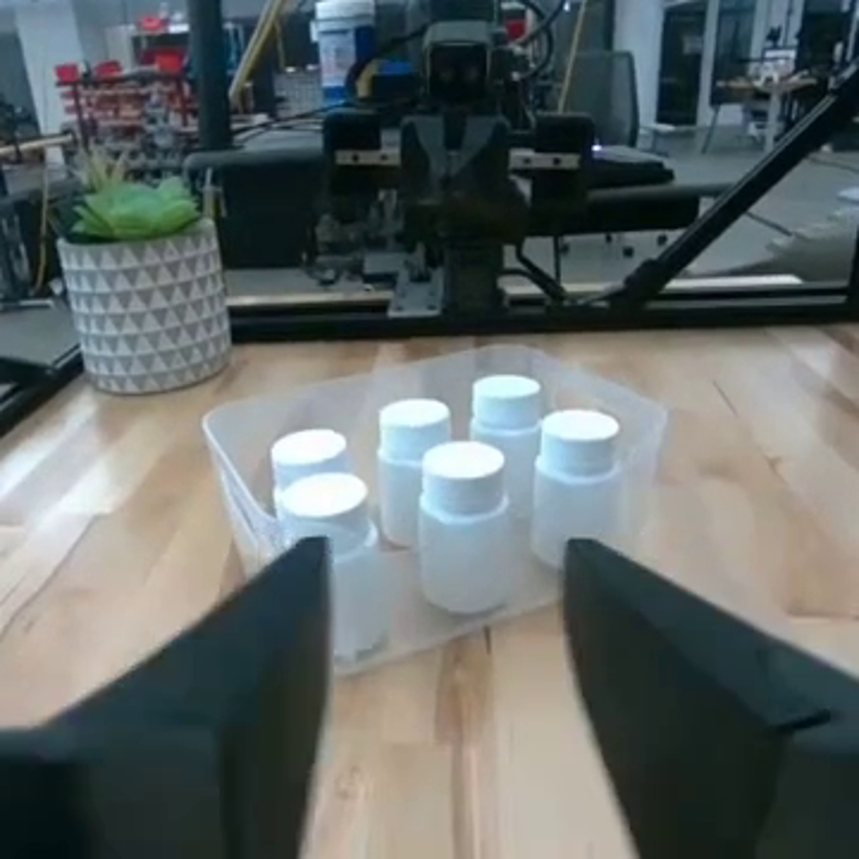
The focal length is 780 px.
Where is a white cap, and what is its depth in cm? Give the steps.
Pixel: (464, 464)
Endpoints: (423, 478), (502, 478)
Size in the image = 502 − 423 = 79 px
Real size ≈ 3.4 cm
Distance from the camera = focal length × real size / size in the image = 780 × 3.4 / 79 = 33.6 cm
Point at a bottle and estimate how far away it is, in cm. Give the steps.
Pixel: (576, 499)
Endpoints: (535, 489), (621, 489)
Size in the image = 621 − 535 = 86 px
Real size ≈ 3.8 cm
Distance from the camera = focal length × real size / size in the image = 780 × 3.8 / 86 = 34.5 cm
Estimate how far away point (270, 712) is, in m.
0.069
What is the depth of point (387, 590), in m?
0.323
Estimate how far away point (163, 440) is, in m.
0.541
